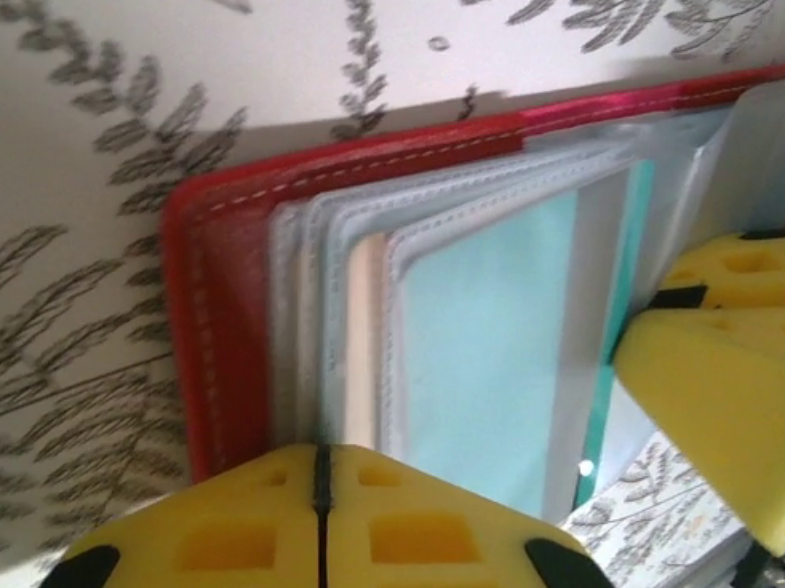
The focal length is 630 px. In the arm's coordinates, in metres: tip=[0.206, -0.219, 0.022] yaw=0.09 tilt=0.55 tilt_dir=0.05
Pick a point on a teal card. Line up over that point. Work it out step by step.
Teal card: pixel (494, 342)
Going straight down, the gripper lands at: (285, 430)
Offset right in the picture ≈ 0.036 m
Offset up in the picture ≈ 0.010 m
Picture right, in the arm's axes = (cos(yaw), sin(yaw)) = (cos(0.09), sin(0.09)) = (0.996, 0.090)
Picture up, in the arm's axes = (-sin(yaw), cos(yaw)) = (-0.090, 0.996)
Move = offset right × picture right + offset up × picture up = 0.036 × (0.996, 0.090) + 0.010 × (-0.090, 0.996) = (0.035, 0.013) m
New position = tip + move = (0.206, -0.219) + (0.035, 0.013) = (0.241, -0.206) m
Length of the move = √(0.035² + 0.013²) = 0.037 m
Lined up before the move (within 0.02 m)? 0.037 ≥ 0.02, so no
